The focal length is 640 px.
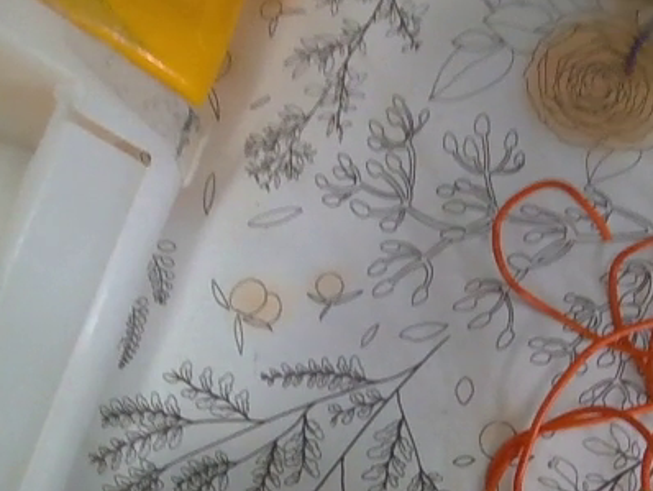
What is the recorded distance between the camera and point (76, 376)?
0.126 metres

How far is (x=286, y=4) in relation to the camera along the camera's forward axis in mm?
184

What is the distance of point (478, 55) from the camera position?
0.174 meters

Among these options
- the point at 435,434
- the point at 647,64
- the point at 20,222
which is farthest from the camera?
the point at 647,64

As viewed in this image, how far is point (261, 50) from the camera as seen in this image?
0.592 ft

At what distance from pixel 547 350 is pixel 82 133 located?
11.3 centimetres

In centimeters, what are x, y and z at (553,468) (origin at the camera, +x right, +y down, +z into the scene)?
(5.3, 5.2, 14.2)

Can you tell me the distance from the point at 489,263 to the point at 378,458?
0.180ft

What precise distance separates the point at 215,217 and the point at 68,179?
0.046 m

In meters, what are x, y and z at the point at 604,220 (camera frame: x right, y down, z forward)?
(0.070, -0.006, 0.158)

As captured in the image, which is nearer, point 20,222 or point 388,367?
point 20,222

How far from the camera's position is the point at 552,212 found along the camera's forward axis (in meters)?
0.160

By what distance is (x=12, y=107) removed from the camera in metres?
0.148

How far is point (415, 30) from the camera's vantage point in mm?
178

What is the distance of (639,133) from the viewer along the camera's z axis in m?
0.164

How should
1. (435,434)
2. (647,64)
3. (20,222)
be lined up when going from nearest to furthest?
(20,222)
(435,434)
(647,64)

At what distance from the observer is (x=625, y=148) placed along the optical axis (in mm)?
163

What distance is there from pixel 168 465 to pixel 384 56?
0.119 metres

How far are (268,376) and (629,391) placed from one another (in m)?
0.086

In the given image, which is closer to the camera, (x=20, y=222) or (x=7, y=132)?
(x=20, y=222)

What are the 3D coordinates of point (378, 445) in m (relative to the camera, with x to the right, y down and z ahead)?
(0.012, 0.047, 0.147)

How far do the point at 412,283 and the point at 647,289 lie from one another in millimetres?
57
